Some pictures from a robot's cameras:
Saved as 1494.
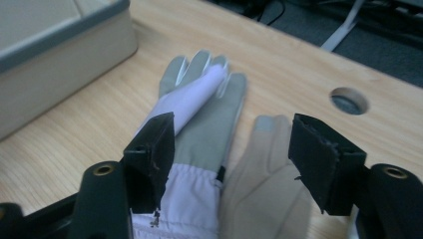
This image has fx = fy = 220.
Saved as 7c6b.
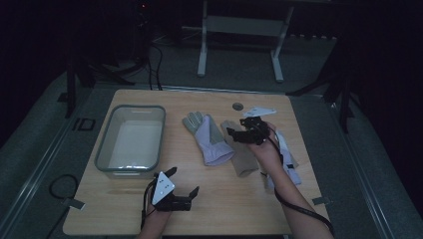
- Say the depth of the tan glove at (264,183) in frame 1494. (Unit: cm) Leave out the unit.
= 21.3
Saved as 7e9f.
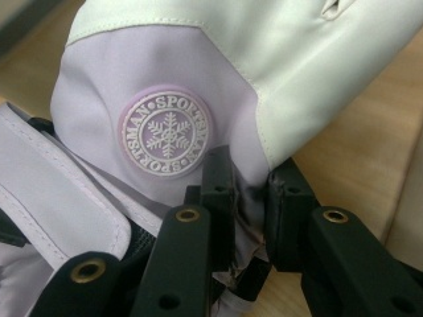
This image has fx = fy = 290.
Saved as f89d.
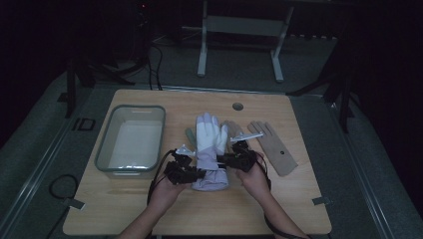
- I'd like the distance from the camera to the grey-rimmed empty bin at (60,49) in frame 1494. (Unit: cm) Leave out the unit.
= 24.8
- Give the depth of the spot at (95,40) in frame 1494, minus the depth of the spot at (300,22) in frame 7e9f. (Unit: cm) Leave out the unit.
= 20.3
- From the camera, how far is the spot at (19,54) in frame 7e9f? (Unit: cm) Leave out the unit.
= 20.4
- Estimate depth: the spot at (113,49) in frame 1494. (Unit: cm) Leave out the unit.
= 30.9
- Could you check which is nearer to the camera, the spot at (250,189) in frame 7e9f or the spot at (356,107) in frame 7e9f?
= spot at (250,189) in frame 7e9f
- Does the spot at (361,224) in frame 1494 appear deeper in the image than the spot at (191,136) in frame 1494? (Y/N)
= N.
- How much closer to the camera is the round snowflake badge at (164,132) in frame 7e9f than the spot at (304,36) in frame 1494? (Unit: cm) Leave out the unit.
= 133.0
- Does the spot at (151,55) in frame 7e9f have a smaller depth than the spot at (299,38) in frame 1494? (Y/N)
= Y.
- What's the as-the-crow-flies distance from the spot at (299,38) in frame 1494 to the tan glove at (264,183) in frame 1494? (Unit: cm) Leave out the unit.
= 141.4
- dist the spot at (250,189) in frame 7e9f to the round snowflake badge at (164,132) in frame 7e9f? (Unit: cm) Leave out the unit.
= 3.2
